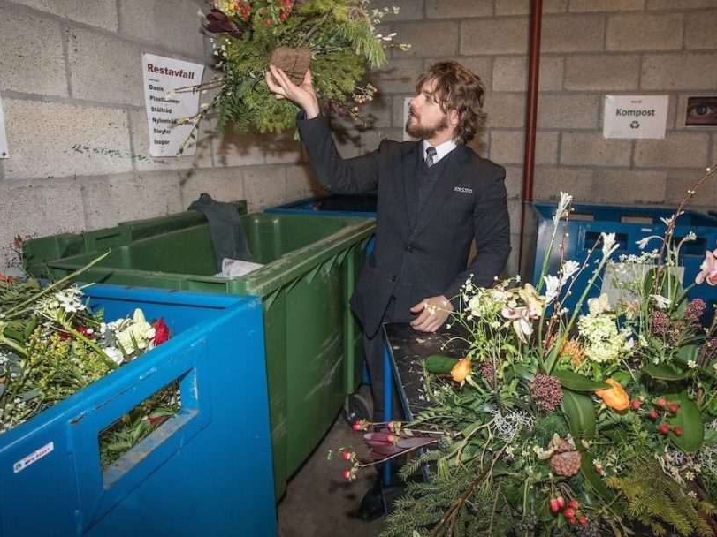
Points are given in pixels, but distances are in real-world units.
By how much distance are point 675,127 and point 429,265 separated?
2.69m

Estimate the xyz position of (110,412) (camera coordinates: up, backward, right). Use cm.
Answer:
(-23, -79, -40)

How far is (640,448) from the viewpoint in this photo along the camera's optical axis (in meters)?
0.88

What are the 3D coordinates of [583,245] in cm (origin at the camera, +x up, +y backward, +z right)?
(13, -285, 131)

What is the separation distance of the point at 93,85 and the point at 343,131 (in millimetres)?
2424

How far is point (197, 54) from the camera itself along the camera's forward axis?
255cm

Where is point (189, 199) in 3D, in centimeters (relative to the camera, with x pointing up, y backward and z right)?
(36, -256, -87)

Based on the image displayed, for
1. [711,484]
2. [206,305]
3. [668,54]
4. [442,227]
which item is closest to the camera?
[711,484]

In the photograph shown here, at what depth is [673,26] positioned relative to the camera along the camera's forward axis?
3.43m

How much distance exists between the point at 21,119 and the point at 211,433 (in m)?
1.33

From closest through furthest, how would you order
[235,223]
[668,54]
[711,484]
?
[711,484] → [235,223] → [668,54]

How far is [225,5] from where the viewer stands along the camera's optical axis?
5.40ft

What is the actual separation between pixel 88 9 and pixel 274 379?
1587 mm

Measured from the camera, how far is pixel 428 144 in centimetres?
214

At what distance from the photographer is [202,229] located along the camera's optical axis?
2.34 metres

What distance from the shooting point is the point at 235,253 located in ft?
8.04

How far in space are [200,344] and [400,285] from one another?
3.92ft

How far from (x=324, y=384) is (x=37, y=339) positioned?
1379mm

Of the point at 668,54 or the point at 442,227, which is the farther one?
the point at 668,54

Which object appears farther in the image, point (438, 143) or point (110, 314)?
point (438, 143)

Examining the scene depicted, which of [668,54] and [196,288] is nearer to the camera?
[196,288]

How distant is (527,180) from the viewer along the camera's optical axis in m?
3.82

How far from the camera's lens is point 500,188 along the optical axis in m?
2.07
